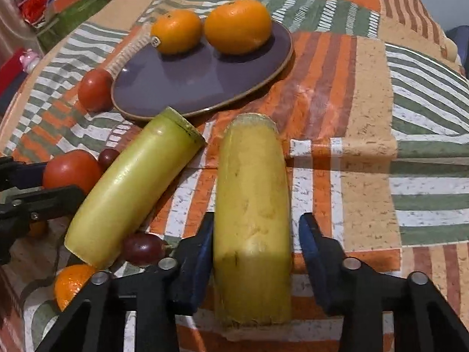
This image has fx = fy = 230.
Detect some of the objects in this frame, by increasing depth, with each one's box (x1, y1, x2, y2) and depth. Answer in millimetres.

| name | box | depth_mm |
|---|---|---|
| dark red grape | [122, 232, 167, 267] | 107 |
| dark red grape | [98, 148, 120, 171] | 149 |
| red tomato | [78, 68, 113, 112] | 186 |
| purple plate | [111, 22, 293, 120] | 204 |
| orange fruit | [150, 9, 202, 55] | 211 |

